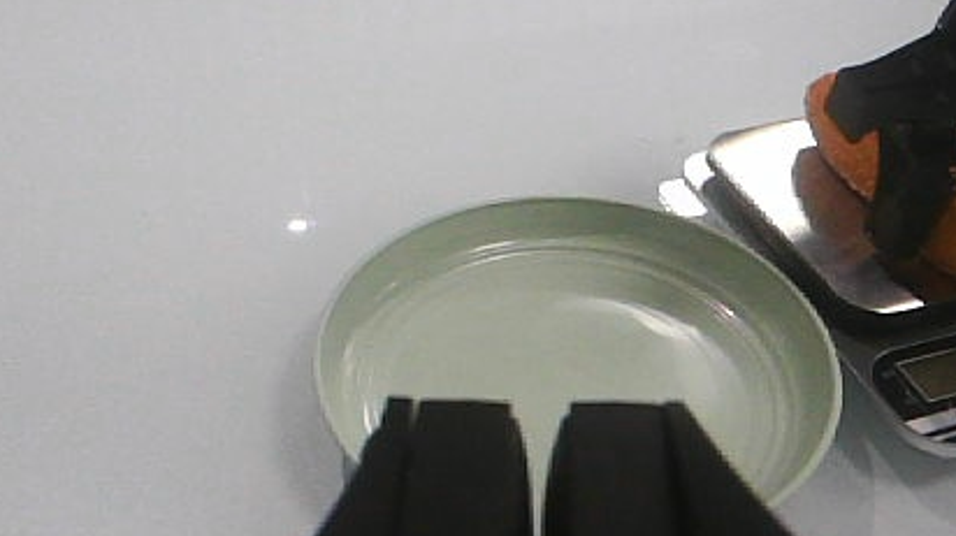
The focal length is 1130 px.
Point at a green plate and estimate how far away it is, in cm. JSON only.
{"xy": [537, 305], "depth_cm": 48.3}
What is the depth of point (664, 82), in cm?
67.0
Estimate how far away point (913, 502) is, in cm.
41.5
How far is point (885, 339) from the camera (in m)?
0.447
